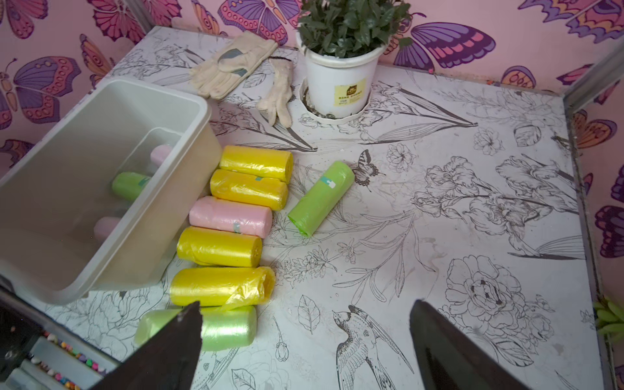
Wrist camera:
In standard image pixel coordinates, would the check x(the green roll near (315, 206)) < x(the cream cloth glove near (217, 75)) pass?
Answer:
no
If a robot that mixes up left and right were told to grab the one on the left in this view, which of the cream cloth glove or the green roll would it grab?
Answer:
the green roll
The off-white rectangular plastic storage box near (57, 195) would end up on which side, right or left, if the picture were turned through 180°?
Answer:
right
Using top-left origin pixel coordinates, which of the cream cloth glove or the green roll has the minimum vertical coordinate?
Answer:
the cream cloth glove
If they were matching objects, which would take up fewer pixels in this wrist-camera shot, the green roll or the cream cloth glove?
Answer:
the cream cloth glove
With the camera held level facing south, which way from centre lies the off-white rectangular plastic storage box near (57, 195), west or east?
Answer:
east
